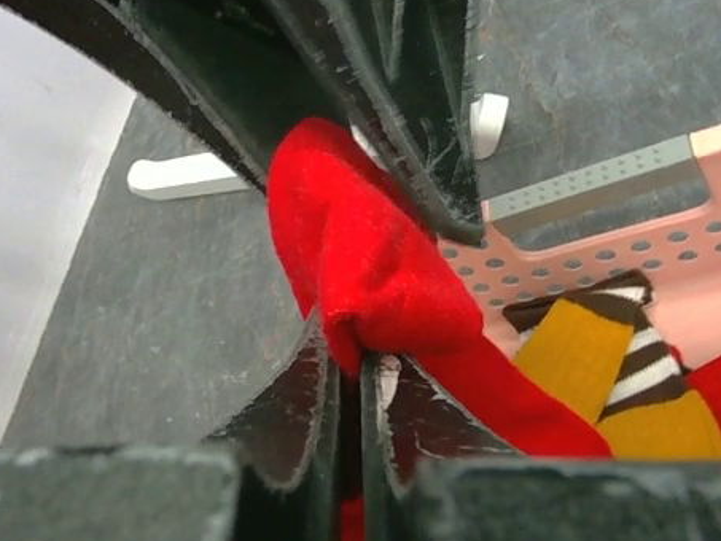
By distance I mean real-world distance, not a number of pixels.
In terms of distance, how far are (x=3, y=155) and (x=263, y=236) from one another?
329 millimetres

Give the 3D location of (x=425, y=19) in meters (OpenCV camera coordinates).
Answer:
(0.015, -0.058, 0.156)

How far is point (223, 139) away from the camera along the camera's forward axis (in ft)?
0.52

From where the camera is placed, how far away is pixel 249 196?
0.54 meters

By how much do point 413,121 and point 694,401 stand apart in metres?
0.17

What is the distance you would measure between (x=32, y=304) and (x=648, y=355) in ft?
1.89

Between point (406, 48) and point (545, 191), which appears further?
point (545, 191)

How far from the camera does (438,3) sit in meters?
0.16

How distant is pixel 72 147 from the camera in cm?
72.1

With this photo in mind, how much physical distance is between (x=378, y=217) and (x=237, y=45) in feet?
0.23

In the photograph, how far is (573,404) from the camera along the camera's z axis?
26.9 centimetres

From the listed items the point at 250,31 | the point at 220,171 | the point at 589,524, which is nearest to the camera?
the point at 589,524

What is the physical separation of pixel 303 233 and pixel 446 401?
0.05 m

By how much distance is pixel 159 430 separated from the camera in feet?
1.57

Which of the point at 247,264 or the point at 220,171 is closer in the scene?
the point at 247,264

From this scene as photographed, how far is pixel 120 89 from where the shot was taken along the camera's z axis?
2.541 ft

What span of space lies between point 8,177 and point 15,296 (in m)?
0.12

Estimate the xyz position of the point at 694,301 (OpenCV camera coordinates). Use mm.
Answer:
(145, 13, 297)

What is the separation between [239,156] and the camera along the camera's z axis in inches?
6.25

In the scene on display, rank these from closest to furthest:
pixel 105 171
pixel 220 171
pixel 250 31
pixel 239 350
1. pixel 250 31
2. pixel 239 350
3. pixel 220 171
4. pixel 105 171

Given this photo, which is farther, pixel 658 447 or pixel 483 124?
pixel 483 124

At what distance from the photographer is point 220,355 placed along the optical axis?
1.558 feet

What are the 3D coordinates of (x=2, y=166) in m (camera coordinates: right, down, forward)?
(-0.347, -0.101, 0.659)
